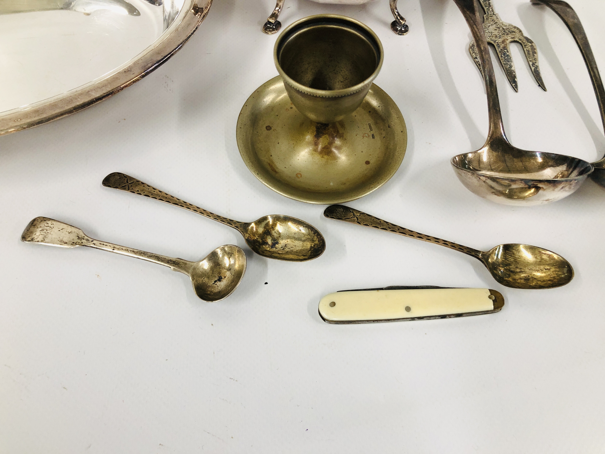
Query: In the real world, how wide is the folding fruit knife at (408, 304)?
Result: 0.014 metres
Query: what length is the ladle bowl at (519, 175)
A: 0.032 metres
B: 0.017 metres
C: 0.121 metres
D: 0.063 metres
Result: D
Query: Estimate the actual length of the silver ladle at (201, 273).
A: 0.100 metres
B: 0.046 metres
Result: A
